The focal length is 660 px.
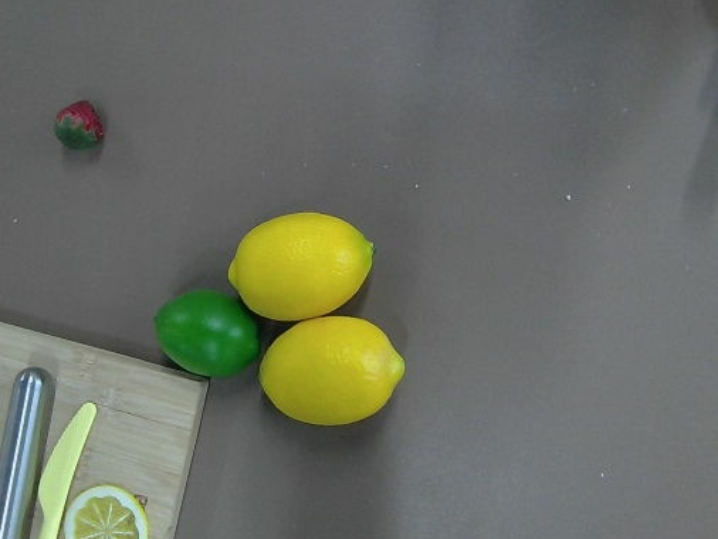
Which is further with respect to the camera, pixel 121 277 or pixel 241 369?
pixel 121 277

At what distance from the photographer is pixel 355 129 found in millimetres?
444

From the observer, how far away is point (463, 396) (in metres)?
0.43

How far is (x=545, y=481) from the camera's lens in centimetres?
42.6

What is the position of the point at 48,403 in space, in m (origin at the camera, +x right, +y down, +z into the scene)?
(-0.212, 0.092, 0.443)

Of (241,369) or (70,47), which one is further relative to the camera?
(70,47)

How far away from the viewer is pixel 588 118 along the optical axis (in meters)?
0.43

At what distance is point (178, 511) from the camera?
17.37 inches

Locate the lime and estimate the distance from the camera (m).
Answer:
(205, 332), 0.405 m

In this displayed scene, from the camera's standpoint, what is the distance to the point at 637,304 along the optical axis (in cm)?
42.1

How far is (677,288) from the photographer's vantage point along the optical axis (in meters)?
0.42

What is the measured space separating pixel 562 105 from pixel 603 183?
0.06 metres

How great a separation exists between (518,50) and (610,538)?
0.32 m

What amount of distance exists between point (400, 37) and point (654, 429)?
30.0 cm

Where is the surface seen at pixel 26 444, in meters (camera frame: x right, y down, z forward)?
(-0.222, 0.117, 0.433)

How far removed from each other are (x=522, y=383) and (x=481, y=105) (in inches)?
7.22

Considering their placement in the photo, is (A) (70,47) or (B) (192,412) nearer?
(B) (192,412)

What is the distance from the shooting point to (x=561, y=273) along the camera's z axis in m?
0.43
